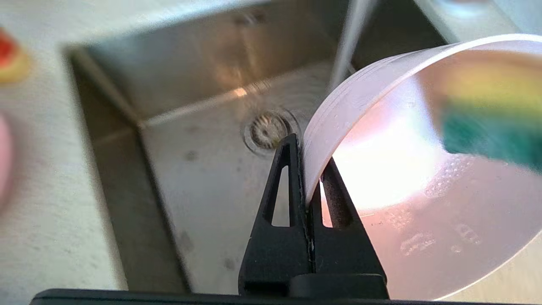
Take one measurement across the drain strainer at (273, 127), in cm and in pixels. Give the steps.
Actual size ≈ 11.9 cm
Endpoints: (247, 146), (292, 114)
Apparent size = √((292 - 247)² + (146 - 114)²) = 55 px
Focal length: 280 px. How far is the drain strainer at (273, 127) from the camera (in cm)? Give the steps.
Distance from the camera = focal length · actual size / apparent size = 280 · 11.9 / 55 = 60.6 cm
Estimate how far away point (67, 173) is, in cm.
27.0
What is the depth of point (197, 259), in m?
0.48
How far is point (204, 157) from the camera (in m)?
0.53
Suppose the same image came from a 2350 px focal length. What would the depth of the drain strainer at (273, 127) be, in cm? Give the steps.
Distance from the camera = focal length · actual size / apparent size = 2350 · 11.9 / 55 = 508.5 cm
